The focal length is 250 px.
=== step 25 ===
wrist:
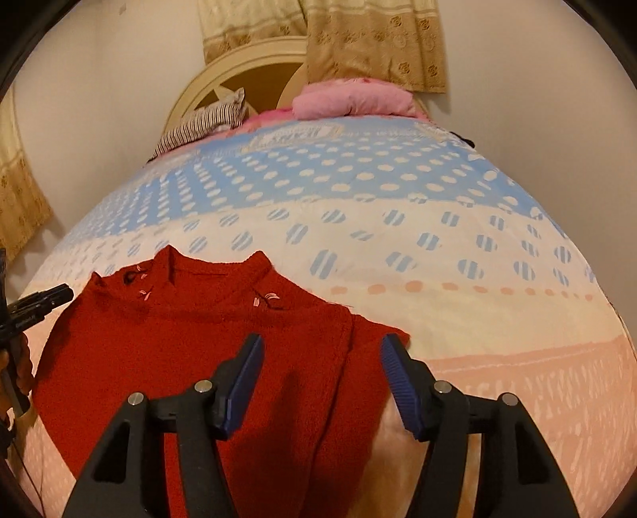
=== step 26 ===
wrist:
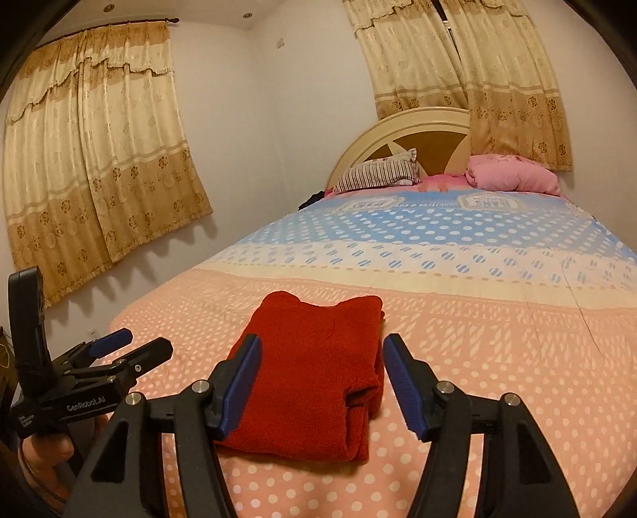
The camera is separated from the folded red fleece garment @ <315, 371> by 233 mm.
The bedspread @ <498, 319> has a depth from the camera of 300 mm.
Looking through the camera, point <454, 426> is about 63 mm away.
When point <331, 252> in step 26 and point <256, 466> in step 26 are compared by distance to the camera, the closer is point <256, 466> in step 26.
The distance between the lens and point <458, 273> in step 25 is 217 mm.
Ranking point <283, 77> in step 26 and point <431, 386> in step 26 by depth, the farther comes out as point <283, 77> in step 26.
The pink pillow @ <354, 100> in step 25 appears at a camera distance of 894 mm.
